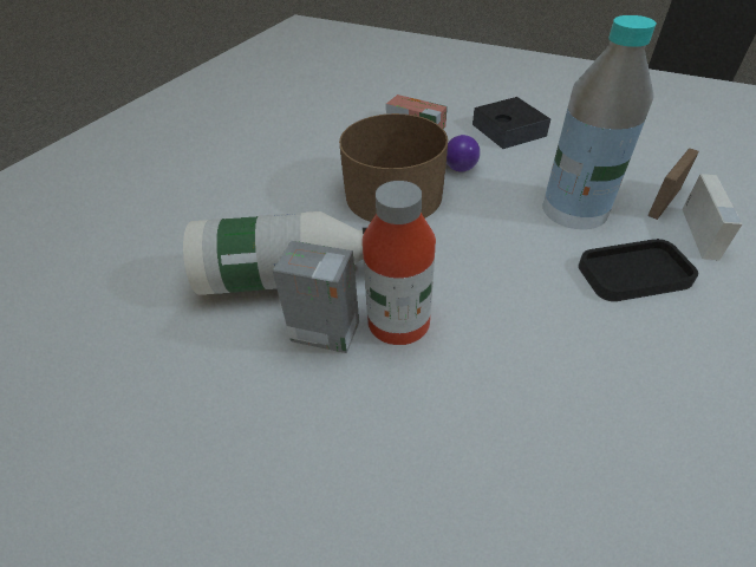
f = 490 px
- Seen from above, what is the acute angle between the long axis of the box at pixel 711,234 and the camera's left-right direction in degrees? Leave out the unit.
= 80
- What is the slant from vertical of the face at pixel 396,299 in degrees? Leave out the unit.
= 0
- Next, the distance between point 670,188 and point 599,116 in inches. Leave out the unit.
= 5
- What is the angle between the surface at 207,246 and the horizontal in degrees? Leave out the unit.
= 33
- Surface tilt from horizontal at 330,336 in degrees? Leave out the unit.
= 90
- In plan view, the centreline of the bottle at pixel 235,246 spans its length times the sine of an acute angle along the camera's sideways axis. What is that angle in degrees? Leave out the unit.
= 87
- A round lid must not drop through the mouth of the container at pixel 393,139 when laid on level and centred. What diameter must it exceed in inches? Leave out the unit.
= 4
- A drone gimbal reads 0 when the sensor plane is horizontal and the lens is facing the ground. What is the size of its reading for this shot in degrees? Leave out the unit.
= 44
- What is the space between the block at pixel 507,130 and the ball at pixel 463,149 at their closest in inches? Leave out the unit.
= 2
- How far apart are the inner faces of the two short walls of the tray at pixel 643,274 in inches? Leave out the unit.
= 3
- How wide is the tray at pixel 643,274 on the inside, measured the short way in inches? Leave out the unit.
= 2
